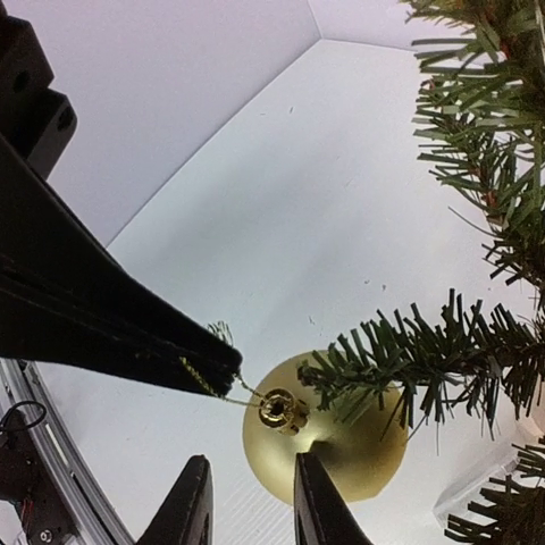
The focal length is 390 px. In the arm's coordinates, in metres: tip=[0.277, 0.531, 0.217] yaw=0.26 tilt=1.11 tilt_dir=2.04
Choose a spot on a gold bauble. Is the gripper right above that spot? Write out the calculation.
Gold bauble: pixel (284, 425)
Where the gripper would land: (272, 476)
Gap right in the picture ≈ 0.009 m
Gap up in the picture ≈ 0.013 m
Picture right, in the arm's axes = (cos(yaw), sin(yaw)) = (cos(0.26), sin(0.26)) = (0.966, 0.257)
Picture up, in the arm's axes = (-sin(yaw), cos(yaw)) = (-0.257, 0.966)
Move = gap right · picture right + gap up · picture up = 0.009 · (0.966, 0.257) + 0.013 · (-0.257, 0.966) = (0.005, 0.015) m
Goal = tip + move = (0.277, 0.531) + (0.005, 0.015) = (0.282, 0.546) m
Length of the move = √(0.005² + 0.015²) = 0.016 m
Lined up (within 0.02 m)? 0.016 < 0.02, so yes
